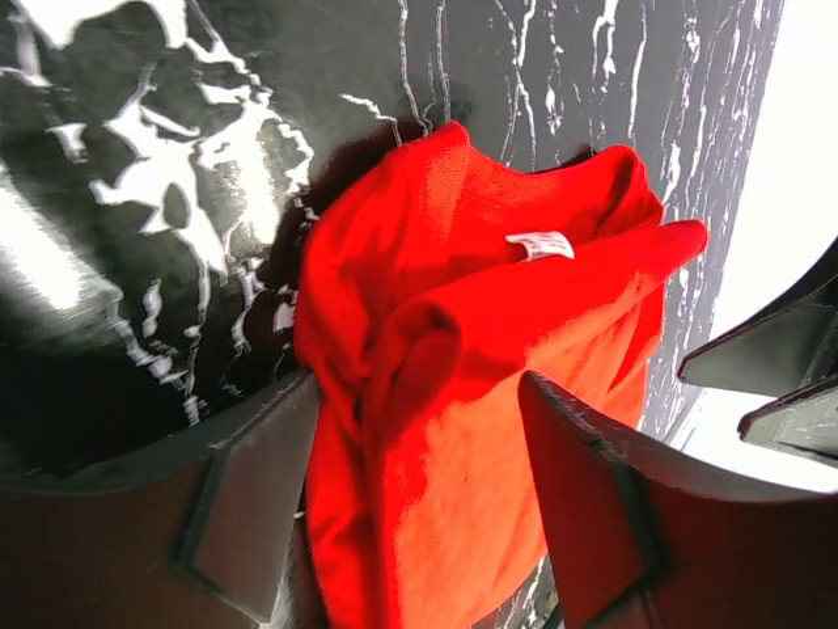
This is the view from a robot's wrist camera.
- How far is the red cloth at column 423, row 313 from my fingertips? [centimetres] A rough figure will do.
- roughly 2 cm
